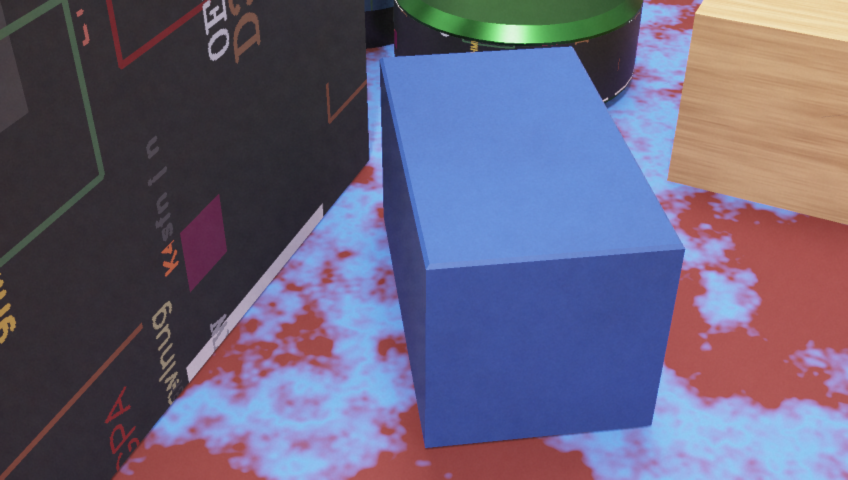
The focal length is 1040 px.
Between the box near 522,248 and the surface at 230,317, the one that lies farther from the camera is the surface at 230,317.
Measured in 3D, the distance from the surface at 111,252 to the box near 522,248 is 0.08 m.
The surface at 146,332 appears at a camera distance of 0.22 m.
